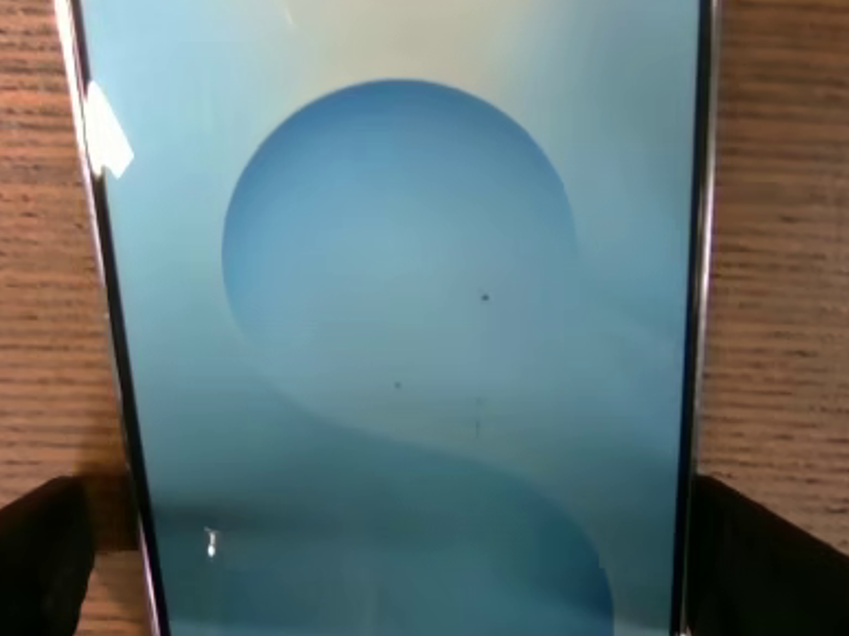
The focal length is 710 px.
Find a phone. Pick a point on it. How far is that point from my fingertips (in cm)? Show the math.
Where the fingertips would meet: at (382, 515), depth ≈ 9.5 cm
Phone: at (391, 62), depth ≈ 7.9 cm
Forward = object depth − fingertip depth = 7.9 − 9.5 = -1.6 cm
Right of the fingertips ≈ 0.1 cm
Down from the fingertips ≈ -5.6 cm
Total distance = √(forward² + right² + down²) = √((-1.6)² + 0.1² + (-5.6)²) = 5.8 cm
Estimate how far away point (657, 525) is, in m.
0.093
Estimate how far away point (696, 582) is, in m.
0.090
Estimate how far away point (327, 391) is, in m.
0.087
